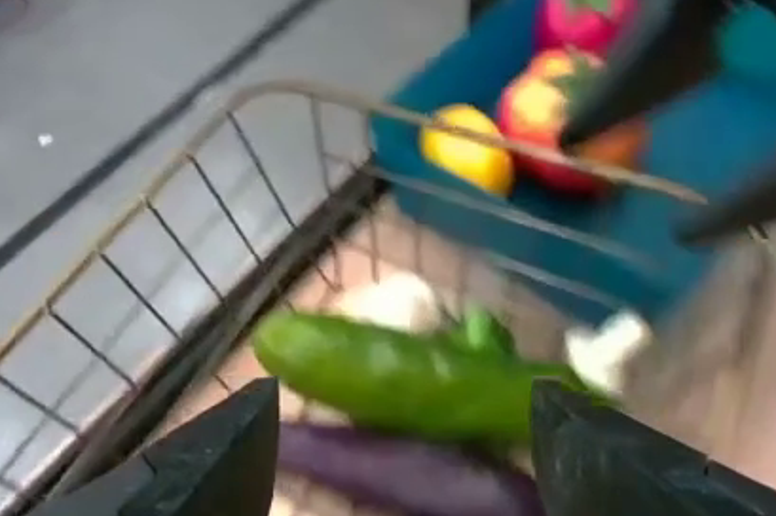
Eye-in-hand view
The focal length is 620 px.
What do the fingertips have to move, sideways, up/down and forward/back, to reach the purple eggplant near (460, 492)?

1.2 inches right, 4.0 inches down and 4.2 inches forward.

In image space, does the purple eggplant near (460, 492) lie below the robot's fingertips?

Yes.

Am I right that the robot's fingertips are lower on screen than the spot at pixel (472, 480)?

No.

